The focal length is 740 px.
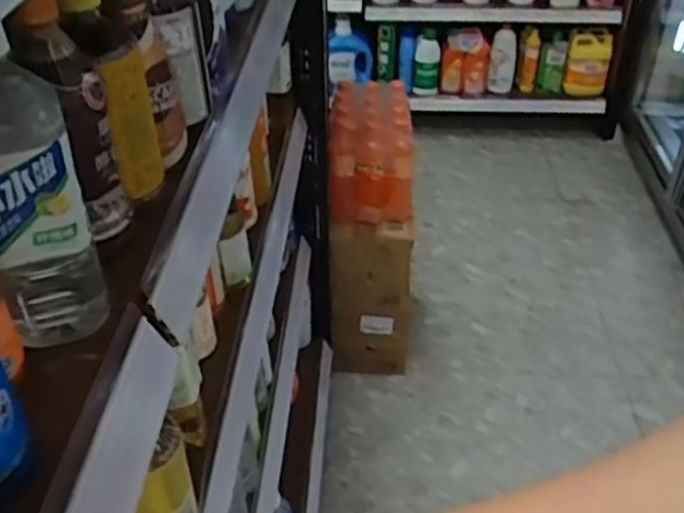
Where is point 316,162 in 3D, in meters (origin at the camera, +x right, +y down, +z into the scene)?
(-0.054, -0.198, 1.562)

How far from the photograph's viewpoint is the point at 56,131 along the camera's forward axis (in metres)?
0.391

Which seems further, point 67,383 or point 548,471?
point 548,471

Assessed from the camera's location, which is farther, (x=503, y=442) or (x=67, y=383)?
(x=503, y=442)

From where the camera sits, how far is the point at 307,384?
1706mm

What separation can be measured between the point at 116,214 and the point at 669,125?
2531 mm

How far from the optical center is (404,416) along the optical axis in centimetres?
187.8

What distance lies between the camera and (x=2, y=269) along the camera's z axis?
413 millimetres

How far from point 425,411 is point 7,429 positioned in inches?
63.22

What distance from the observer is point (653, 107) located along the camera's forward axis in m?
2.550

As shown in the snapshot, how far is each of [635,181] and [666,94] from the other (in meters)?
0.303

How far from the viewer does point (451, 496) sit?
5.578ft

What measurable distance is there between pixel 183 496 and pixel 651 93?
2307 mm

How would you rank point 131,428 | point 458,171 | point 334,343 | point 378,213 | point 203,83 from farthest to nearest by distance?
point 458,171
point 334,343
point 378,213
point 203,83
point 131,428

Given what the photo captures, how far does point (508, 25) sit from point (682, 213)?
1136 millimetres

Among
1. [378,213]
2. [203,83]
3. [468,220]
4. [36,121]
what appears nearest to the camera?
[36,121]

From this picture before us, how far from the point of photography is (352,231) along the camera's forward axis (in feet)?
5.777

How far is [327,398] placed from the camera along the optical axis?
1.850 metres

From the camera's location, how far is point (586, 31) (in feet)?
8.235

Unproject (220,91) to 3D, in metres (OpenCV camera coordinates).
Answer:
(-0.119, -0.162, 0.729)

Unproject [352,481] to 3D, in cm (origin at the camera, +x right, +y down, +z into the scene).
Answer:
(2.4, 51.8, 170.1)

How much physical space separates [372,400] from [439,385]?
0.205m

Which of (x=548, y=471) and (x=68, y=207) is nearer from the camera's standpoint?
(x=68, y=207)
